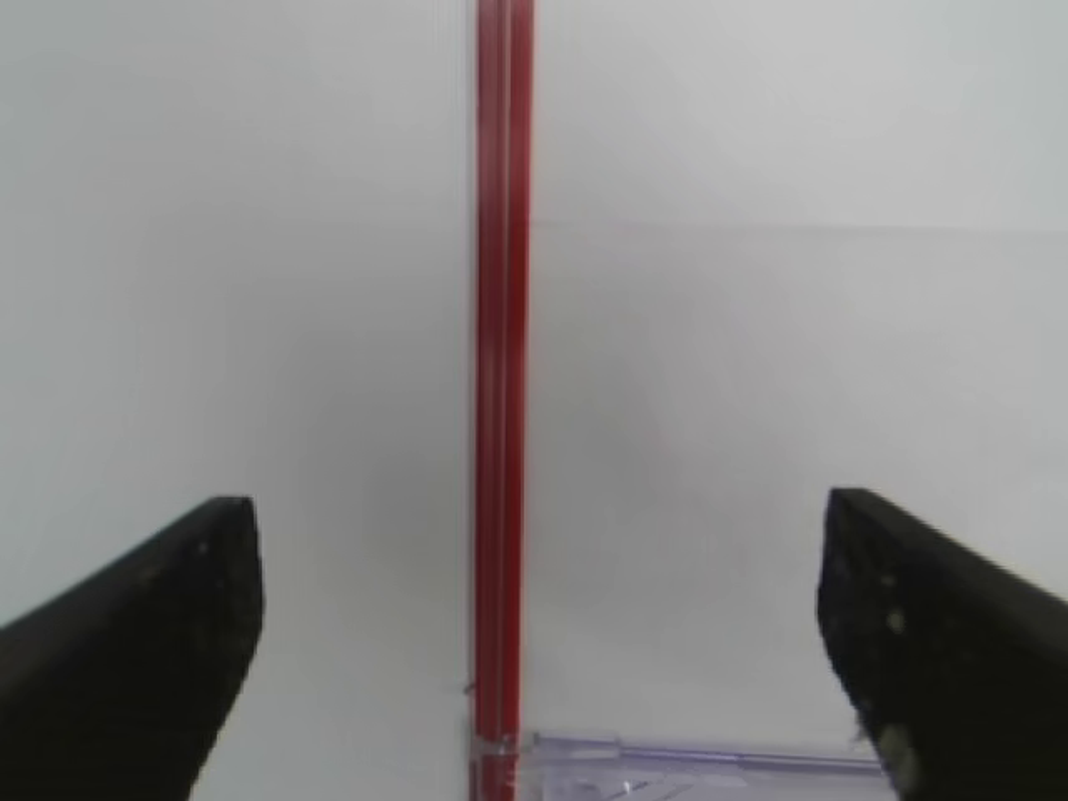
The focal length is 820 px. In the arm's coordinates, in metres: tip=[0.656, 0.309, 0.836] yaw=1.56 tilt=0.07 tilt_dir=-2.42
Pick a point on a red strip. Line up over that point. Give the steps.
Red strip: at (506, 566)
Spot straight below the gripper: (550, 403)
Error right in the image ~ -0.011 m
Error up in the image ~ -0.041 m
Image right, in the arm's axes = (cos(yaw), sin(yaw)) = (cos(1.56), sin(1.56)) = (0.011, 1.000)
Image up, in the arm's axes = (-sin(yaw), cos(yaw)) = (-1.000, 0.011)
Move = error right * image right + error up * image up = -0.011 * (0.011, 1.000) + (-0.041) * (-1.000, 0.011) = (0.041, -0.011) m
New position = tip + move = (0.656, 0.309) + (0.041, -0.011) = (0.697, 0.298) m
Length of the move = sqrt(0.041**2 + (-0.011)**2) = 0.042 m
Already lined up (within 0.02 m)? 0.042 >= 0.02, so no
